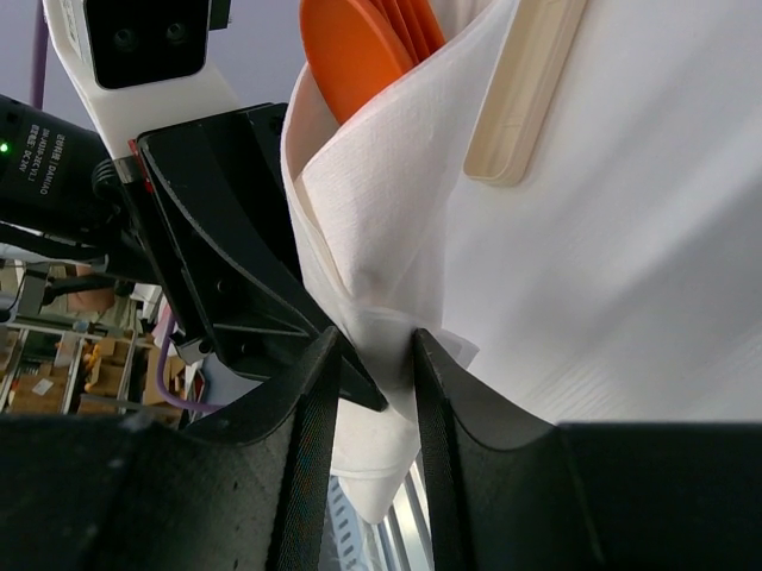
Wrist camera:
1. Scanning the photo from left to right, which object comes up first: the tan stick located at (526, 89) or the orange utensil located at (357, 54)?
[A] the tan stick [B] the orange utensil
B
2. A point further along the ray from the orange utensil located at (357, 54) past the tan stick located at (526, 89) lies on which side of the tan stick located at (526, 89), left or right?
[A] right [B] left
A
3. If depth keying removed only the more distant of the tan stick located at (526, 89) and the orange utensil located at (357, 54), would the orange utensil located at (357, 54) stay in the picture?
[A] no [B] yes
B
